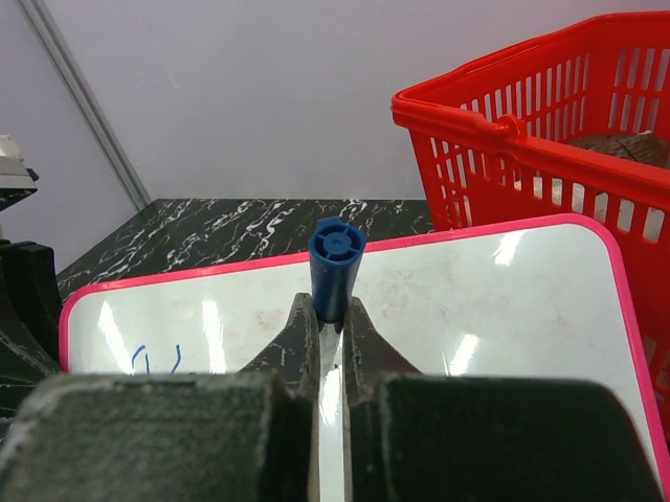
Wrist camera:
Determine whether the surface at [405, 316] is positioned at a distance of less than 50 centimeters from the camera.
yes

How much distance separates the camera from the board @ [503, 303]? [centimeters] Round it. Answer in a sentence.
Looking through the camera, the board @ [503, 303] is about 23 centimeters away.

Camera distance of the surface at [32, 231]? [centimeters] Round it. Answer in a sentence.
In this image, the depth of the surface at [32, 231] is roughly 75 centimeters.

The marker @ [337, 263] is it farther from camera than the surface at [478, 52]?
no

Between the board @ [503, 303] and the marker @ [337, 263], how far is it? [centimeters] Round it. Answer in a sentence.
The actual distance between the marker @ [337, 263] and the board @ [503, 303] is close to 17 centimeters.

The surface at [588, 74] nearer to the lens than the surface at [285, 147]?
yes

